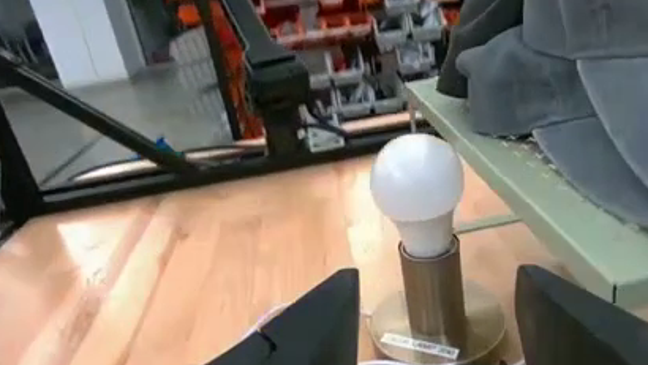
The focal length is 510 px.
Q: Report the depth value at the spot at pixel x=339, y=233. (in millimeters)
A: 544mm
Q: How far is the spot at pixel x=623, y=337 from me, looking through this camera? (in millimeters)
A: 66mm
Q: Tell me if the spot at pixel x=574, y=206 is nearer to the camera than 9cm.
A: no
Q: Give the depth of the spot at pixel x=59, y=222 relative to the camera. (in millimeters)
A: 734mm
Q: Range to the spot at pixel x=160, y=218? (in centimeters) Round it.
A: 68cm
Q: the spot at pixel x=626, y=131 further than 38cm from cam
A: no
